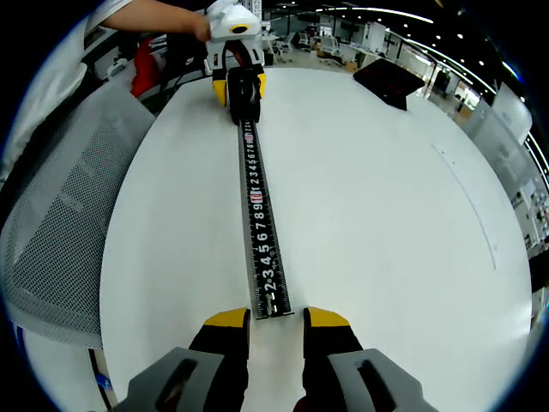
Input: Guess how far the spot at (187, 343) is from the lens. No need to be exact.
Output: 0.11 m
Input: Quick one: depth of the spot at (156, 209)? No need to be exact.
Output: 0.17 m
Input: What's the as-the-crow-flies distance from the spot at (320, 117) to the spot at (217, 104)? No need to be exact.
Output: 0.20 m
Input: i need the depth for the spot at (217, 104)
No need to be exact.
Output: 0.29 m
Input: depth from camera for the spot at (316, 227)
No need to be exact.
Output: 0.16 m
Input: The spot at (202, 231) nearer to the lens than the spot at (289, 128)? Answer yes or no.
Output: yes
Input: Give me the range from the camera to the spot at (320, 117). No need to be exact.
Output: 0.27 m
